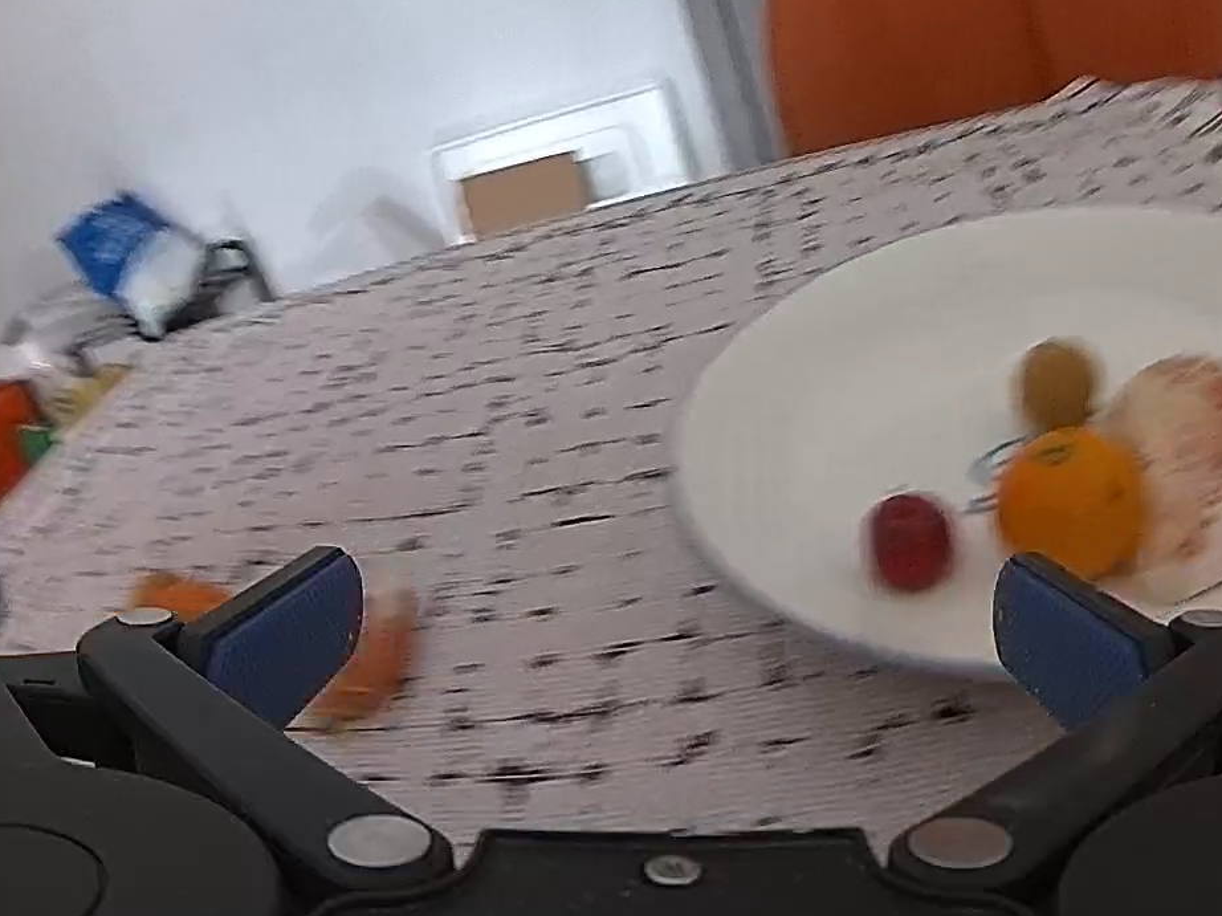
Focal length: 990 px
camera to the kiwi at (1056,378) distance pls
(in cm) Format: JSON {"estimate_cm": 27.2}
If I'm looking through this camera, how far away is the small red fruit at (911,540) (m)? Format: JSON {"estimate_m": 0.234}
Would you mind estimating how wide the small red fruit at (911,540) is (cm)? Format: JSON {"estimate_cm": 2.3}
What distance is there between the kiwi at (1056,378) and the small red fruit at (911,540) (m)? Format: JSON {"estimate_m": 0.075}
